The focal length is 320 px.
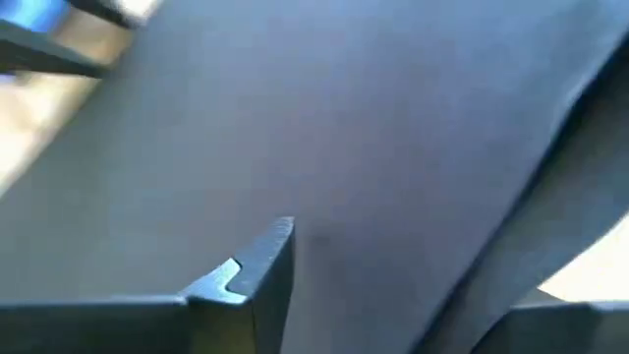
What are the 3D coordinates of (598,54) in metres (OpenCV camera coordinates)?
(0.092, -0.040, 0.102)

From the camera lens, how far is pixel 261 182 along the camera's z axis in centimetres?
14.0

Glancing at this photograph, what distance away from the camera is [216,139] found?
6.10 inches

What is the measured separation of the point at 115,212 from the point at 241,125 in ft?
0.28

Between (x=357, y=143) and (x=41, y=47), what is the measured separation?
186mm

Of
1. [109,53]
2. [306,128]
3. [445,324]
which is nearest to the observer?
[445,324]

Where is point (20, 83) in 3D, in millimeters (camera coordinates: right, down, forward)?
(-213, -68, 228)

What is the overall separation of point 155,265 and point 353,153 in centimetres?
10.8

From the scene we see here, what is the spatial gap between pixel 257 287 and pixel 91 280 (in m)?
0.15

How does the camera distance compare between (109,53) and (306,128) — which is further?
(109,53)

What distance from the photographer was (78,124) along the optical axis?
0.20 metres

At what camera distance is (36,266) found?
18.4 centimetres

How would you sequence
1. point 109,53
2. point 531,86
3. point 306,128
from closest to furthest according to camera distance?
point 531,86 < point 306,128 < point 109,53

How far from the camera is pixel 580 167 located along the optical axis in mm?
99

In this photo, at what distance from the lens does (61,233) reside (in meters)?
0.18

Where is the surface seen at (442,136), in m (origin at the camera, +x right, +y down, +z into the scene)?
(0.046, -0.015, 0.115)

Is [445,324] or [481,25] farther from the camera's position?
[481,25]

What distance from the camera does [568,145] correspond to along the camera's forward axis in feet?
0.33

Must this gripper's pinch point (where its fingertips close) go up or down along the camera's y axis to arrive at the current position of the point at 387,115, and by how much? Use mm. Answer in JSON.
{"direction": "up", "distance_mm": 43}

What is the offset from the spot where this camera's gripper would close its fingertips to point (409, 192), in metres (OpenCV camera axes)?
(0.024, -0.013, 0.007)

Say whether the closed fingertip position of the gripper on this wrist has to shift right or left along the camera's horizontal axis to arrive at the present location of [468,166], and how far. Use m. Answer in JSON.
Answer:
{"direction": "right", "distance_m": 0.043}

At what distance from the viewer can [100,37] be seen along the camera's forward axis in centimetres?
20.6

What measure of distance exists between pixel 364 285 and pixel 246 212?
0.193 ft

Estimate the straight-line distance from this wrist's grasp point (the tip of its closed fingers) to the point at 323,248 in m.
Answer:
0.02

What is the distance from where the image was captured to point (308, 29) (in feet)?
0.49

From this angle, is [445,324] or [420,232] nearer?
[445,324]

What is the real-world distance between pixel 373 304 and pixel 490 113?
0.08m
